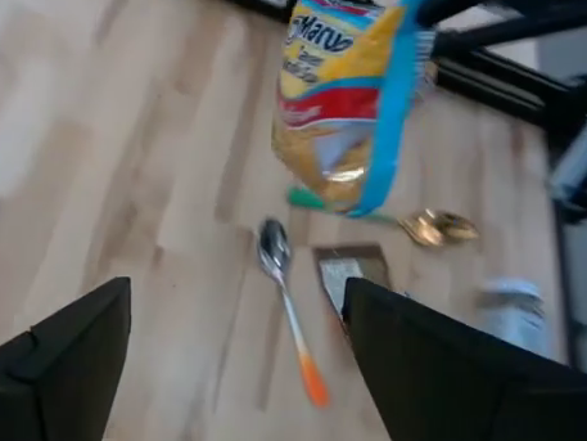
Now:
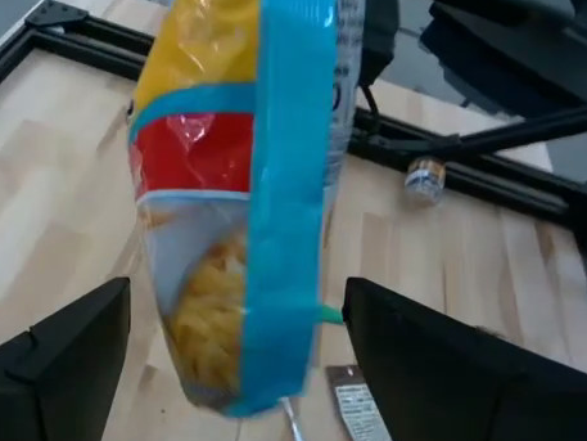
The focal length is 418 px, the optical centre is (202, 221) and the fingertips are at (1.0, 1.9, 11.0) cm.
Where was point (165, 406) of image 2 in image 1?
[175, 281]
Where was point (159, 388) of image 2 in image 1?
[168, 265]
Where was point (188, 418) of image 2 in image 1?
[195, 287]
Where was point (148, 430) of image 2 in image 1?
[160, 301]
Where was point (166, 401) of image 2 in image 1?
[175, 276]
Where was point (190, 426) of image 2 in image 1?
[197, 294]
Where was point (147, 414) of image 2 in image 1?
[158, 288]
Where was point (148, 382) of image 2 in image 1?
[158, 262]
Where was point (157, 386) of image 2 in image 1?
[166, 264]
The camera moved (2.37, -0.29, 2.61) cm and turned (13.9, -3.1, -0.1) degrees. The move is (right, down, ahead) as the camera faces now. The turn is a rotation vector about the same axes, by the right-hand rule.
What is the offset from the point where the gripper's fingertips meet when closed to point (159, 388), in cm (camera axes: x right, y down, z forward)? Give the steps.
Match in image 1: (168, 265)
Lens distortion: small
Corrected for the turn = (168, 265) rotated by (-13.9, 3.1, 0.1) degrees = (189, 372)
Disparity in x = 189 - 159 = 30 px
Pixels from centre = 189 - 202 = -13 px
Depth = (focal length * move right - pixels from centre * move ahead) / disparity = (418 * 2.37 - (-13) * 2.61) / 30 = (990.66 - (-33.93)) / 30 = 1024.59 / 30 = 34.2 cm
Right of the camera = (x - centre x) * depth / focal length = (159 - 202) * 34.2 / 418 = -3.5 cm
Down from the camera = (y - centre y) * depth / focal length = (388 - 221) * 34.2 / 418 = 13.7 cm
From the fingertips = (right, down, depth) - fingertips = (-3.5, 13.7, 34.2) - (1.0, 1.9, 11.0) = (-4.5, 11.8, 23.2) cm
Between the fingers? no
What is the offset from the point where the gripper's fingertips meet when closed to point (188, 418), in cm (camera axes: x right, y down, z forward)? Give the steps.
Match in image 1: (195, 287)
Lens distortion: small
Corrected for the turn = (195, 287) rotated by (-13.9, 3.1, 0.1) degrees = (218, 397)
Disparity in x = 218 - 188 = 30 px
Pixels from centre = 218 - 202 = 16 px
Depth = (focal length * move right - pixels from centre * move ahead) / disparity = (418 * 2.37 - 16 * 2.61) / 30 = (990.66 - 41.76) / 30 = 948.9 / 30 = 31.6 cm
Right of the camera = (x - centre x) * depth / focal length = (188 - 202) * 31.6 / 418 = -1.1 cm
Down from the camera = (y - centre y) * depth / focal length = (418 - 221) * 31.6 / 418 = 14.9 cm
From the fingertips = (right, down, depth) - fingertips = (-1.1, 14.9, 31.6) - (1.0, 1.9, 11.0) = (-2.1, 13.0, 20.6) cm
Between the fingers? no
